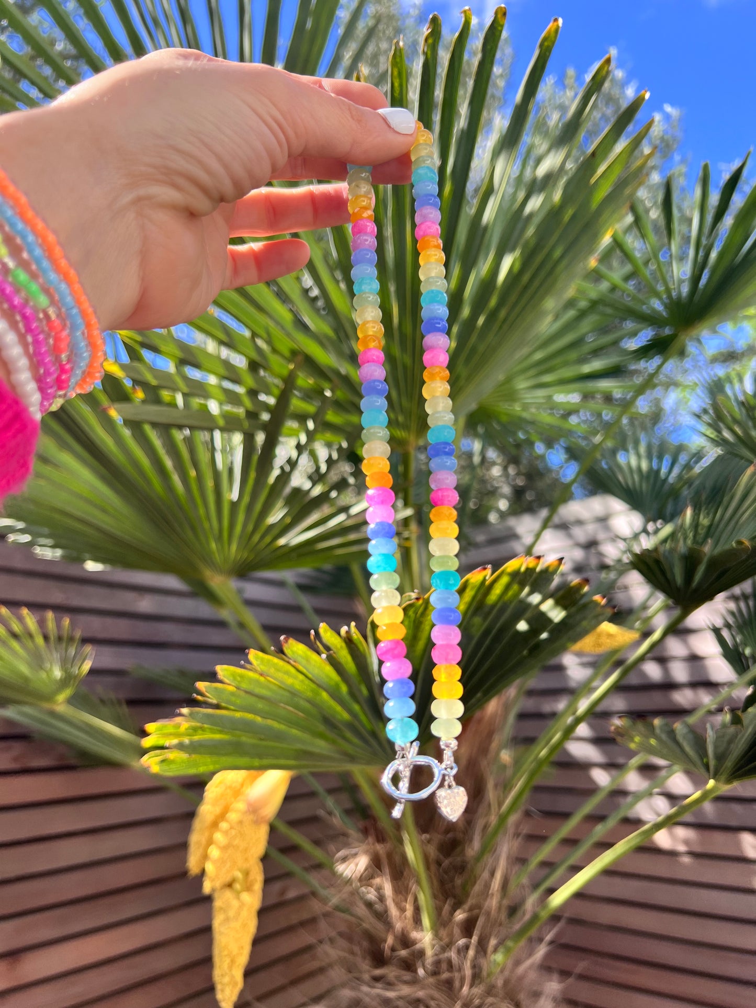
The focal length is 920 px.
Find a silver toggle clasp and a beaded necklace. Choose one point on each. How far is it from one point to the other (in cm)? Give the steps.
Silver toggle clasp: pixel (404, 775), depth ≈ 28.2 cm
Beaded necklace: pixel (438, 486), depth ≈ 30.5 cm
Offset in the image plane ≈ 9.0 cm
Depth offset = 30.5 − 28.2 = 2.3 cm
Straight-line distance = √(offset in the image plane² + depth offset²) = √(9.0² + 2.3²) = 9.3 cm
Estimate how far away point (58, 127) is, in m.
0.227
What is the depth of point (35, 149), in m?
0.223
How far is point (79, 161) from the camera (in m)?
0.231
